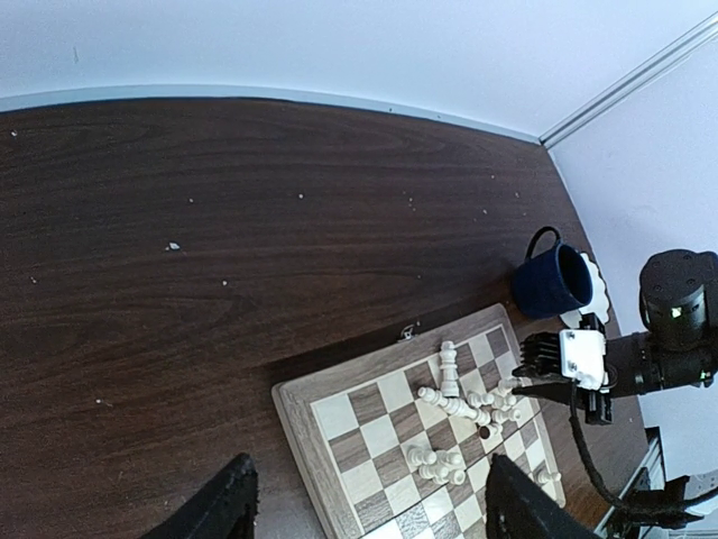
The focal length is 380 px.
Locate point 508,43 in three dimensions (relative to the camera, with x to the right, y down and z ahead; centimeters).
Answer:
(20.3, -34.5, 45.0)

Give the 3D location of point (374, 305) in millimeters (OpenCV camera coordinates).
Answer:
(5, 24, 374)

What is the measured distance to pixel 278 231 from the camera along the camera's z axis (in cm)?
34.9

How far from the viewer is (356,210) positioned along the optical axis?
1.327 ft

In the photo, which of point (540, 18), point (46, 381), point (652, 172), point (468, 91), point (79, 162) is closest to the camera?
point (46, 381)

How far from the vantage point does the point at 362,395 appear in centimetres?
30.9

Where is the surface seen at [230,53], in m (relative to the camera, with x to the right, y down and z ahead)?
(-0.151, -0.249, 0.345)

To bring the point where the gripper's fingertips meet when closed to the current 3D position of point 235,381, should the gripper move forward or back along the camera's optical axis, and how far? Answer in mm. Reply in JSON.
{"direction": "forward", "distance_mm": 191}

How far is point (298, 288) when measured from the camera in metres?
0.340

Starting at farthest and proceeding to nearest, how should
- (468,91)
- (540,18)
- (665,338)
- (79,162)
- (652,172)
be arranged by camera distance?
(652,172) → (468,91) → (540,18) → (79,162) → (665,338)

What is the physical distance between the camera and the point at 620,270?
685 millimetres

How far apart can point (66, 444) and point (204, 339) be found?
5.62 inches

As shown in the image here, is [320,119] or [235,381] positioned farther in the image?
[320,119]

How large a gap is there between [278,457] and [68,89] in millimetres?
422

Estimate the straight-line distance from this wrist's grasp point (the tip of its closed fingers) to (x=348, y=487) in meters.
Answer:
0.212

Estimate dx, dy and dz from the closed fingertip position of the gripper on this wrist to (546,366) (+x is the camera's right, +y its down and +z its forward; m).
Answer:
(0.135, 0.012, 0.169)

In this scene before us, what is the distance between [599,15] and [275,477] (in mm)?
724

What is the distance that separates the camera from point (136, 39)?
27.4cm

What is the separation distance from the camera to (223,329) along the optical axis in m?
0.293

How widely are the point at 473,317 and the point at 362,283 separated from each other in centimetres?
13.0

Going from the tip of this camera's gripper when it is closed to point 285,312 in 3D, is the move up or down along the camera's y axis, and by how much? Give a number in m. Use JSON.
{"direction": "up", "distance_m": 0.025}

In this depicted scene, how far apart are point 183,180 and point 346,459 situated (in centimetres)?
28.4

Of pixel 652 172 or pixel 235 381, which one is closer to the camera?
pixel 235 381

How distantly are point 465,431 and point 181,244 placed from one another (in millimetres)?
317

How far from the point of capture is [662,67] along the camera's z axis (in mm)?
517

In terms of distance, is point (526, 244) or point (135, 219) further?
point (526, 244)

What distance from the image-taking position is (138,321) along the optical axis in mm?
259
